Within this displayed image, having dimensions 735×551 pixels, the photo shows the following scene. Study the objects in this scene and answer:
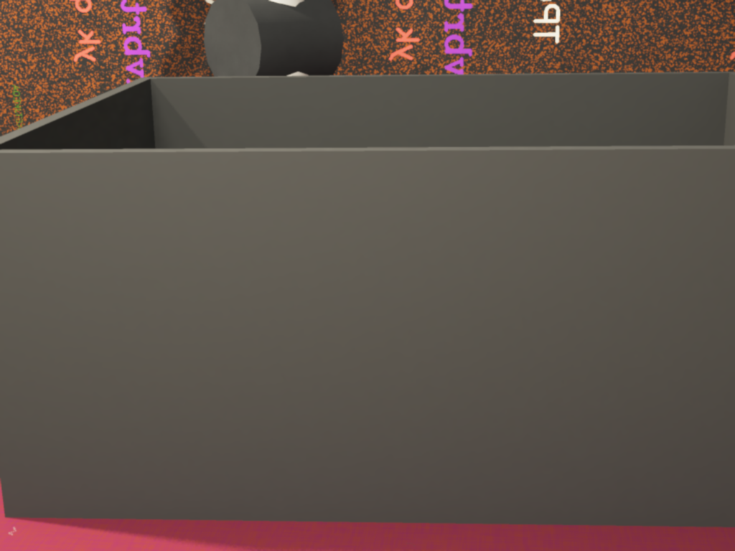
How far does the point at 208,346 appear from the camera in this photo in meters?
0.475

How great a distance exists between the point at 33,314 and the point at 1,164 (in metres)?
0.067

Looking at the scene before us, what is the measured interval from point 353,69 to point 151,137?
0.459 m

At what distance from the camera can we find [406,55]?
3.774 ft

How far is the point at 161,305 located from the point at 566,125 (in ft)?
1.180

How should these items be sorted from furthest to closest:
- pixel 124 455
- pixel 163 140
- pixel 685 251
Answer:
1. pixel 163 140
2. pixel 124 455
3. pixel 685 251

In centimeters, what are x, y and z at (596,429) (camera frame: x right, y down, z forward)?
(10.0, 6.7, 47.6)

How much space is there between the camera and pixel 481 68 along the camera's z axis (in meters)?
1.144

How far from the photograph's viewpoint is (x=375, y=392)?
1.565 ft

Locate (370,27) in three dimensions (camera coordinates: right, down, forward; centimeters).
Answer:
(0.3, -26.1, 114.7)

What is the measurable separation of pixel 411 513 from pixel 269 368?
0.093 m

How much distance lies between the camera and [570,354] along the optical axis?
46.7 cm

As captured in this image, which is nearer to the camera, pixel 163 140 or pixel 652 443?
pixel 652 443

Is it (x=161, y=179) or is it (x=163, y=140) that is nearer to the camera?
(x=161, y=179)

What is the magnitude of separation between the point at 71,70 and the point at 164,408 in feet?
2.651

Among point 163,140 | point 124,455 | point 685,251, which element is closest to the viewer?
point 685,251

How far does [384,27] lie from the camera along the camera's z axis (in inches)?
45.09

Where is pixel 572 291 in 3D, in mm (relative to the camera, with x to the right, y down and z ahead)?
(86, 7, 459)

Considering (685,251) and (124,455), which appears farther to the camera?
(124,455)

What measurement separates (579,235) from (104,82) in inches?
33.92

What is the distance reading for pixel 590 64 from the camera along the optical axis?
1.128 metres

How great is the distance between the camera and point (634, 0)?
3.626 ft

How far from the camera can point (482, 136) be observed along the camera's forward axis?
0.735m
